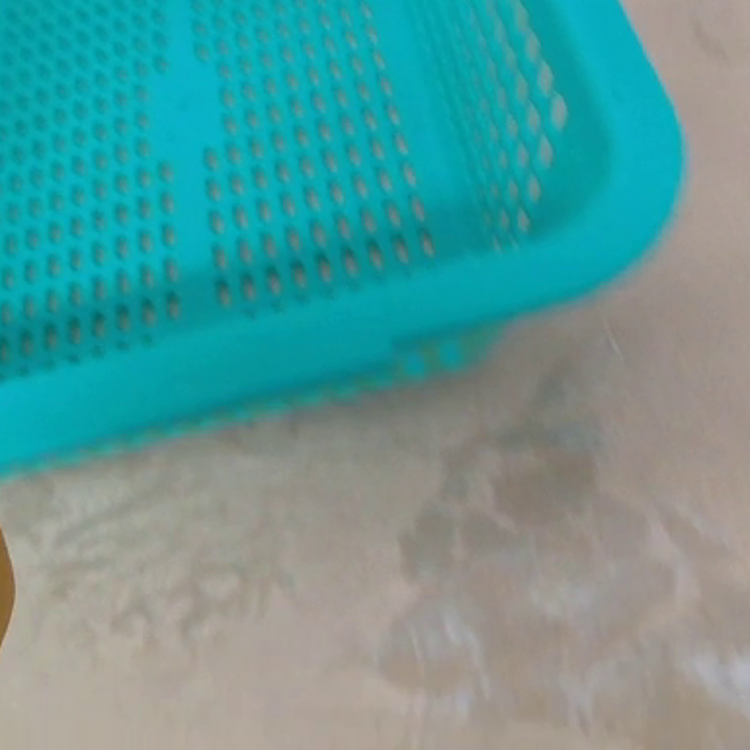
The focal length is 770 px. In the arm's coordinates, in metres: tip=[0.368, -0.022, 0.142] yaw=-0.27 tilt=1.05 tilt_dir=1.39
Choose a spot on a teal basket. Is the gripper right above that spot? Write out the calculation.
Teal basket: pixel (178, 116)
Going straight down, the gripper lands at: (469, 670)
Offset right in the image: about -0.106 m
Offset up in the image: about 0.199 m
Image right, in the arm's axes = (cos(yaw), sin(yaw)) = (cos(-0.27), sin(-0.27)) = (0.964, -0.267)
Image up, in the arm's axes = (-sin(yaw), cos(yaw)) = (0.267, 0.964)
Move = offset right * image right + offset up * image up = -0.106 * (0.964, -0.267) + 0.199 * (0.267, 0.964) = (-0.049, 0.220) m
Goal = tip + move = (0.368, -0.022) + (-0.049, 0.220) = (0.319, 0.198) m
Length of the move = sqrt((-0.049)^2 + 0.220^2) = 0.225 m
Lined up (within 0.02 m)? 0.225 >= 0.02, so no
